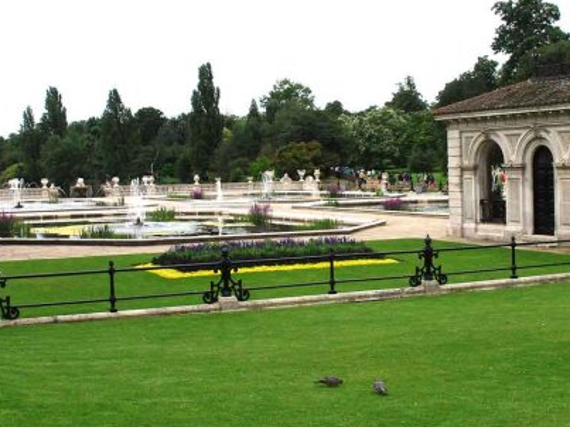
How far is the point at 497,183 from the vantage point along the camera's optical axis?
63.5 m

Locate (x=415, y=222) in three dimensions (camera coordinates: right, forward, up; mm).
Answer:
(5555, 45378, -389)

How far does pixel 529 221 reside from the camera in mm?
34154

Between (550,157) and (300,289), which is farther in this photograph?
(550,157)

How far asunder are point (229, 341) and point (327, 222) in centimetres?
2815

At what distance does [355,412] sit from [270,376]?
206 centimetres

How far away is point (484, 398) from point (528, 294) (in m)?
9.45

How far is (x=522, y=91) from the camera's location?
118 ft

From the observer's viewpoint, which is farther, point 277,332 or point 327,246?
point 327,246

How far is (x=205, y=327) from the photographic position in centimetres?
1732

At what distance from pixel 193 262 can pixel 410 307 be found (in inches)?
374

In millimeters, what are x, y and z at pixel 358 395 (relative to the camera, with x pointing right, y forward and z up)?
(797, 11539, -1977)

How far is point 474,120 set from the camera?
1415 inches

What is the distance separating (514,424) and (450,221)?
92.4 feet

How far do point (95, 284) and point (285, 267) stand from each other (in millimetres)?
4872

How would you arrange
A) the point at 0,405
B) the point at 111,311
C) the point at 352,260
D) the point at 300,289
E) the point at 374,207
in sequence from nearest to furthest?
the point at 0,405 → the point at 111,311 → the point at 300,289 → the point at 352,260 → the point at 374,207

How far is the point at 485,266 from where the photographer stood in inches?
1074

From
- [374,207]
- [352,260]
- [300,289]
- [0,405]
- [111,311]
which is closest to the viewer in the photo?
[0,405]

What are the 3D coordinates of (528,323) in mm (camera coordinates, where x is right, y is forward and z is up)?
(3776, 16301, -1703)

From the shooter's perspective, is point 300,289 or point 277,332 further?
point 300,289

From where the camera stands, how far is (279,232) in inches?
1530

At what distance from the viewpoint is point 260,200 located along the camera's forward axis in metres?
70.9

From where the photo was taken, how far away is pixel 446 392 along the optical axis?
458 inches
